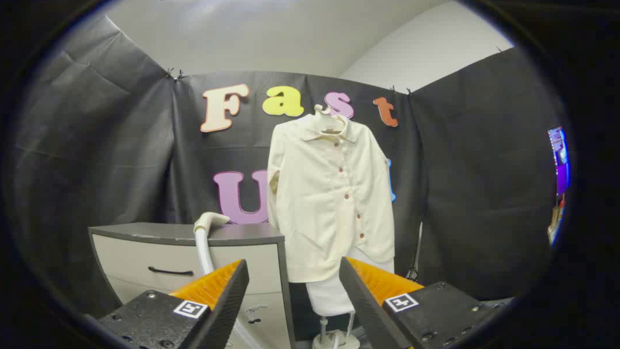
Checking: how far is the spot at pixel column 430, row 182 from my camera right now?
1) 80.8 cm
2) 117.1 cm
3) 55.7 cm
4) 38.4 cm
2) 117.1 cm
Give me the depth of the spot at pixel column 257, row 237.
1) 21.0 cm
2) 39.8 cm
2) 39.8 cm
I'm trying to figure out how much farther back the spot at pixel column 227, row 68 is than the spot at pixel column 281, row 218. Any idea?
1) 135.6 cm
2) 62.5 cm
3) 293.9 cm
1) 135.6 cm
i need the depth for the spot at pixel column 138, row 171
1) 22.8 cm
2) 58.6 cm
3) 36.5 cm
2) 58.6 cm
